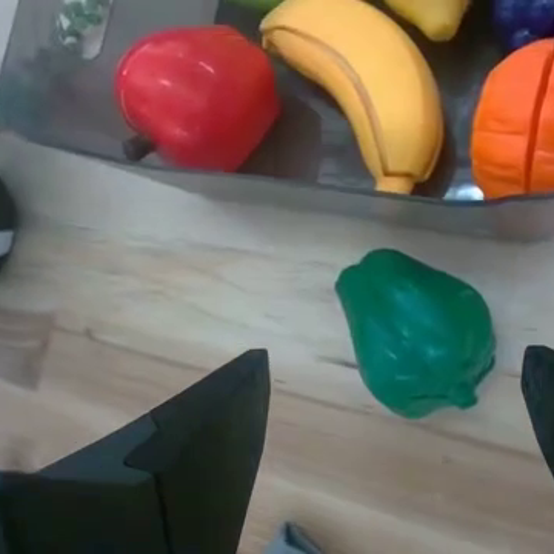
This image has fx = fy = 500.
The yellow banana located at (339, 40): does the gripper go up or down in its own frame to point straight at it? up
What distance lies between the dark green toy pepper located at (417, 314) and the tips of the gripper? 38 mm
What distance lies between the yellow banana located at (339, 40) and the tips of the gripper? 121 mm
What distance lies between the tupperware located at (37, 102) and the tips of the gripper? 153 mm
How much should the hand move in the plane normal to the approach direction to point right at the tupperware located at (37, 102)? left by 116 mm / up by 53 mm
